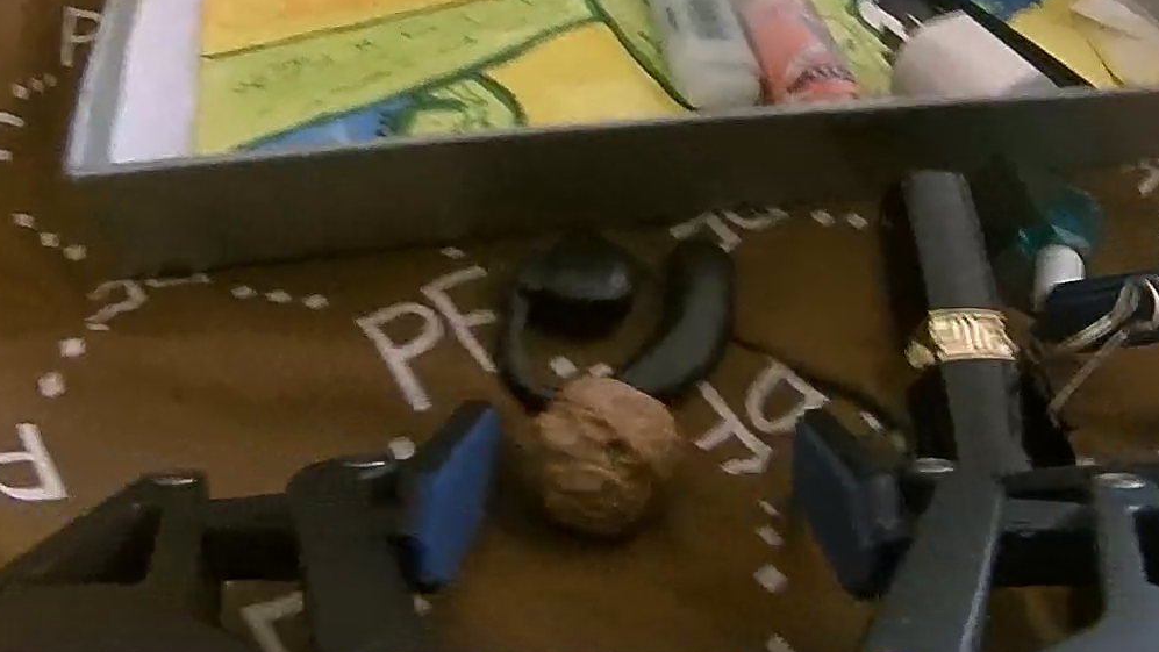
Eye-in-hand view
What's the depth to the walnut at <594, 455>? roughly 14.6 centimetres
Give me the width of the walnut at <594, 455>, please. roughly 2.8 centimetres
